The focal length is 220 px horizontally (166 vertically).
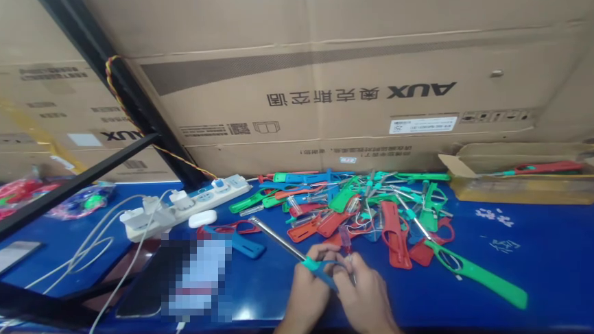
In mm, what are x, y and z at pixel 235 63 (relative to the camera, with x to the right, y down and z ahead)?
(-117, -263, 403)

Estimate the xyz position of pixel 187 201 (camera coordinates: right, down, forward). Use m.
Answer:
(-0.261, 0.106, 0.571)

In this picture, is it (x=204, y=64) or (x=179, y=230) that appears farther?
(x=179, y=230)

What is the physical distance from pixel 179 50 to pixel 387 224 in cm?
60.5

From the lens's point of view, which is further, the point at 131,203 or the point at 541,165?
the point at 131,203

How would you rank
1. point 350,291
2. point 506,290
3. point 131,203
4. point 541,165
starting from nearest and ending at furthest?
1. point 350,291
2. point 506,290
3. point 541,165
4. point 131,203

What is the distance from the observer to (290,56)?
37.9cm

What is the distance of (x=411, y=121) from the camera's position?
0.471 m

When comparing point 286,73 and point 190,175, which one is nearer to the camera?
point 286,73

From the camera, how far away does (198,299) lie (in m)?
0.442

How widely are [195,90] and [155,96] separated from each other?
0.310 ft

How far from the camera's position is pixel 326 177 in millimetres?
591

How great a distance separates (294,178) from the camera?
601 millimetres

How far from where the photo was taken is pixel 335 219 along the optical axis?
491 millimetres

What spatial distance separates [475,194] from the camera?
1.608 feet

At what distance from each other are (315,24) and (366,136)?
12.50 inches

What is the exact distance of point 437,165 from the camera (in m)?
0.589

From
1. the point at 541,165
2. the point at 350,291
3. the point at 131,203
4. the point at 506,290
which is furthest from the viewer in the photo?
the point at 131,203

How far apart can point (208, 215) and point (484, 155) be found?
2.302 feet

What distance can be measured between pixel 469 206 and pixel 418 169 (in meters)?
0.166

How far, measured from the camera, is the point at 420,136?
0.506m

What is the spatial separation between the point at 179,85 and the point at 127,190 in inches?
18.36

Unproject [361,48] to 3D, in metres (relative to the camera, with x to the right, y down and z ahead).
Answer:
(0.117, -0.280, 0.354)
